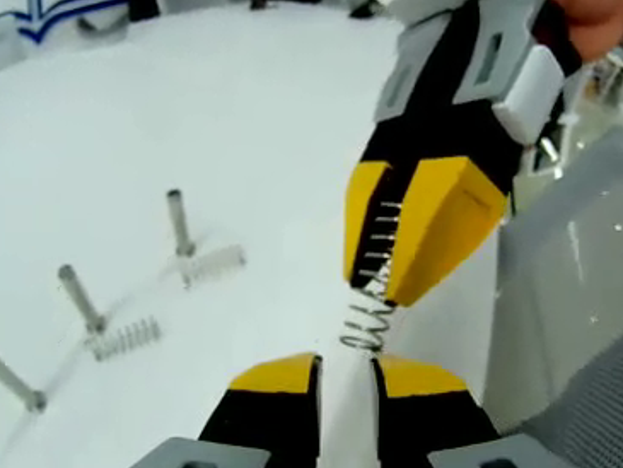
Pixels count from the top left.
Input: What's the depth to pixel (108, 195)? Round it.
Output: About 13 inches
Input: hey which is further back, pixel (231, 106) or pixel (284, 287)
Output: Pixel (231, 106)
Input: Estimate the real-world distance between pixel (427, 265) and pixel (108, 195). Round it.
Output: About 13 inches
